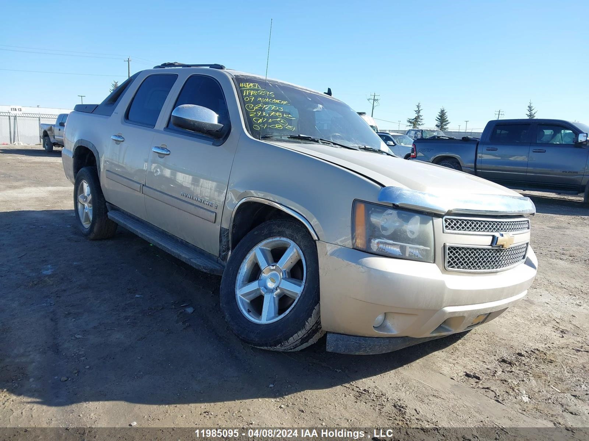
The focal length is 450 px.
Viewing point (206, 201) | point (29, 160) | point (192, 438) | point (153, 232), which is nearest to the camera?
point (192, 438)

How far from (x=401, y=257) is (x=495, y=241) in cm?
67

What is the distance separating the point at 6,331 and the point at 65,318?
37 centimetres

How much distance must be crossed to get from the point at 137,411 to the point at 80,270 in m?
2.42

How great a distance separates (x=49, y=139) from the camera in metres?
20.6

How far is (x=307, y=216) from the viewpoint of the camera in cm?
266

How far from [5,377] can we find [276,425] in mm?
1596

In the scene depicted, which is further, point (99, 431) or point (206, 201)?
point (206, 201)

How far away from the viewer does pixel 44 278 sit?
4.07 m

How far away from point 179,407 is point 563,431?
6.61 feet

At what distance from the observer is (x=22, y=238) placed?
17.4ft

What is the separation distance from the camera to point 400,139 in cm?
2019

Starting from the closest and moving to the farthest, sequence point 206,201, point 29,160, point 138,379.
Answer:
point 138,379
point 206,201
point 29,160

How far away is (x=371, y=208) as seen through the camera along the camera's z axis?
246cm

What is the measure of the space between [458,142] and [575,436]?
1069 cm

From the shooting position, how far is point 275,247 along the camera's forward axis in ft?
9.62

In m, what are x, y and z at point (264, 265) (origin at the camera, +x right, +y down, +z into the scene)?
(-0.20, 0.29, 2.91)

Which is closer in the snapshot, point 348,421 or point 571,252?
point 348,421

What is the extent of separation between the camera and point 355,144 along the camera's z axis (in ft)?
12.8

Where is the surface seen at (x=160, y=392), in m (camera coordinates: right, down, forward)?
(-0.74, 0.95, 2.48)

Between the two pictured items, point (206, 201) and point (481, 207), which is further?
point (206, 201)

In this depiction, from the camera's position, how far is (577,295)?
439 cm

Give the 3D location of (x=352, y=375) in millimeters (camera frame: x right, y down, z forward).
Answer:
(362, 963, 2791)
